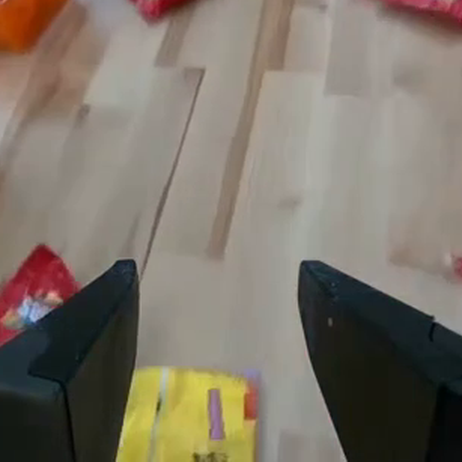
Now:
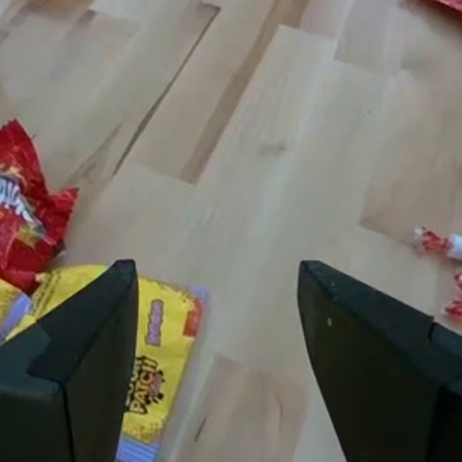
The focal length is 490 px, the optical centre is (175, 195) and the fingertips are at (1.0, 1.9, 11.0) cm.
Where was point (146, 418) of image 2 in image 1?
out of view
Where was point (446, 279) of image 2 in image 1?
out of view
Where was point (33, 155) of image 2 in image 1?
[66, 272]
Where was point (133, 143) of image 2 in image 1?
[155, 231]
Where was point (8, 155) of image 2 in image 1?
[44, 279]
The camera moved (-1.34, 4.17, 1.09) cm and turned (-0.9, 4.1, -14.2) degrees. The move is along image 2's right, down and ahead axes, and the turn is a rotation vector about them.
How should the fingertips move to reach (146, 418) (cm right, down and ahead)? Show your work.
Match in image 1: out of view, so can't triangulate
Estimated depth ≈ 19.7 cm
Right of the camera = (x - centre x) · depth / focal length = (146 - 175) · 19.7 / 490 = -1.2 cm
Down from the camera = (y - centre y) · depth / focal length = (418 - 195) · 19.7 / 490 = 9.0 cm
From the fingertips = (right, down, depth) - fingertips = (-1.2, 9.0, 19.7) - (1.0, 1.9, 11.0) = (-2.2, 7.1, 8.7) cm
Would the fingertips close on that exact spot? no
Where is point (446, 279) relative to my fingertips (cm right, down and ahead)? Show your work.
Match in image 1: out of view, so can't triangulate
Estimated depth ≈ 23.8 cm
Right of the camera = (x - centre x) · depth / focal length = (446 - 175) · 23.8 / 490 = 13.2 cm
Down from the camera = (y - centre y) · depth / focal length = (279 - 195) · 23.8 / 490 = 4.1 cm
From the fingertips = (right, down, depth) - fingertips = (13.2, 4.1, 23.8) - (1.0, 1.9, 11.0) = (12.2, 2.2, 12.8) cm
Would the fingertips close on that exact spot? no
